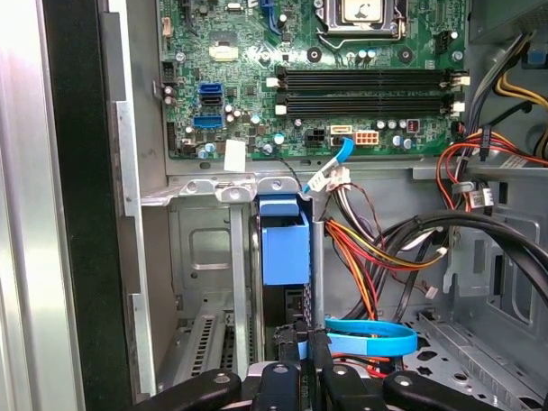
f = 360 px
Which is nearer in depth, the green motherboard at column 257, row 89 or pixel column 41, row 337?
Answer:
pixel column 41, row 337
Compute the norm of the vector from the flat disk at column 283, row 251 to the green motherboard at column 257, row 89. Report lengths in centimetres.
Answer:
17.3
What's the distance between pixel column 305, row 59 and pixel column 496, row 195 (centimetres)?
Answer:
17.9
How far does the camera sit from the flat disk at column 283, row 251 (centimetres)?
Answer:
15.9
